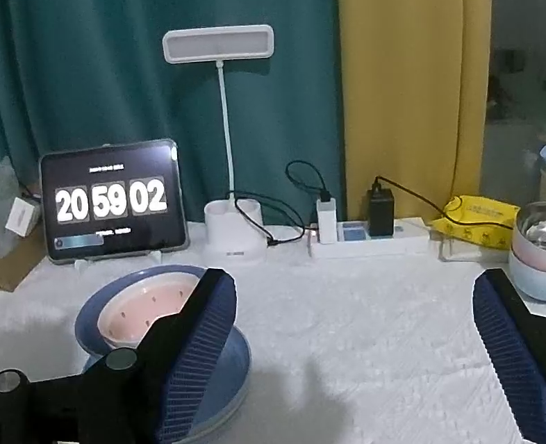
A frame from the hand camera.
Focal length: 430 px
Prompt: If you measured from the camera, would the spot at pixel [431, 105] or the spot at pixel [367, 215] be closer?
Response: I'd say the spot at pixel [431, 105].

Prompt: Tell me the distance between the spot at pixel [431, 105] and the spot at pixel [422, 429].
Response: 0.442 metres or so.

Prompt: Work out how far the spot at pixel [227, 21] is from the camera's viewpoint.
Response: Depth: 0.583 metres.

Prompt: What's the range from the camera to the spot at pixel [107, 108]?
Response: Close to 0.677 metres.

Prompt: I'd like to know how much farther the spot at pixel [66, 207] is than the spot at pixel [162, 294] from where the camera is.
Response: Just about 0.189 metres.

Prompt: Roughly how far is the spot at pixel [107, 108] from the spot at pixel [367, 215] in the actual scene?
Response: Roughly 0.479 metres.

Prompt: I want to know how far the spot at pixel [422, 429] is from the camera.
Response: Somewhere near 0.369 metres.

